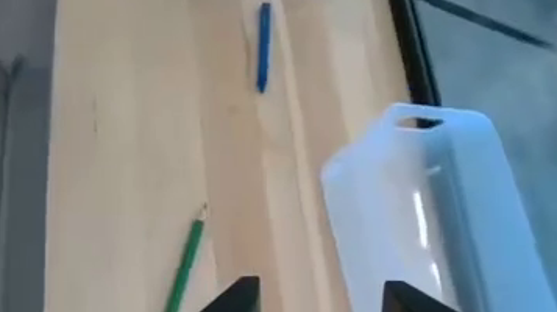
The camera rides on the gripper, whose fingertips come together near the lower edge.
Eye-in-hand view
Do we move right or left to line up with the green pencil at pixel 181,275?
Left

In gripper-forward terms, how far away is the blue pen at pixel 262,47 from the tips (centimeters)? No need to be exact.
34cm

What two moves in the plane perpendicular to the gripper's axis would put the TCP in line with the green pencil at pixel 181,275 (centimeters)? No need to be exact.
6cm left, then 9cm down

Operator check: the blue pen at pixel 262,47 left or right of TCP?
Left

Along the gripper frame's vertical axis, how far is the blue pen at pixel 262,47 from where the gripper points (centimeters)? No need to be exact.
4cm up

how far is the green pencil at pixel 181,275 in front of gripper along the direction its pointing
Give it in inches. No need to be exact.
7in

